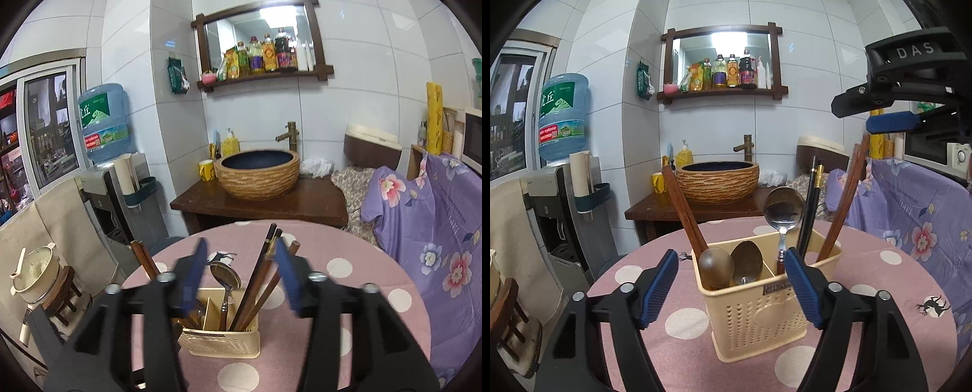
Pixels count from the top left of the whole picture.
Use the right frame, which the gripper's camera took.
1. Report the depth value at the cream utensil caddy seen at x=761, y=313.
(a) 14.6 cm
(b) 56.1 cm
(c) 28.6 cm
(a)
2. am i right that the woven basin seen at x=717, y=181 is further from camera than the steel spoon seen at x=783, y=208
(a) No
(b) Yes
(b)
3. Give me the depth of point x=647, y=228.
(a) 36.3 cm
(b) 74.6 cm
(b)
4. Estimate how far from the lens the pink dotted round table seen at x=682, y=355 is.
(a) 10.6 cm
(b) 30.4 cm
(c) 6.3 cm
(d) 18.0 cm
(d)
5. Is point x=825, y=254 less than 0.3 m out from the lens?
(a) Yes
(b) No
(a)
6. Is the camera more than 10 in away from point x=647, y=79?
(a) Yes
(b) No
(a)
